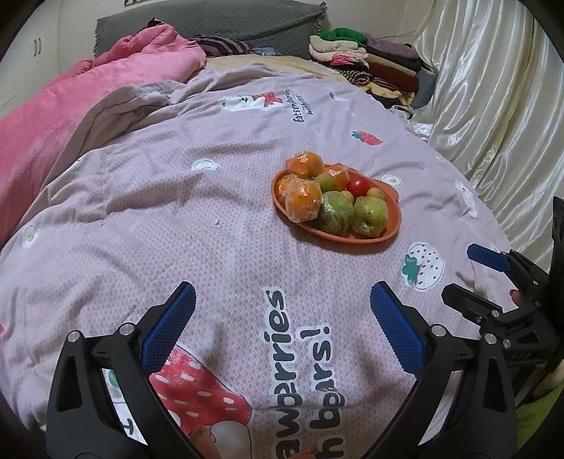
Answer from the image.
- How far into the scene is the red tomato, counting from the camera? Write missing for anything that's not in the picture.
- 261 millimeters
- What is the distance between the camera and the orange plate? Write missing for anything that's not in the picture.
- 201 millimeters
- At which pixel can you see a pink strawberry-print quilt, and how far away, in mm? Write missing for anything that's not in the picture.
- (176, 212), 210 millimeters
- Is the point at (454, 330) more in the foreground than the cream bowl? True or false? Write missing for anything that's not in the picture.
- missing
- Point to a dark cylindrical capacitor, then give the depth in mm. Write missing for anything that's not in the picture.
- missing
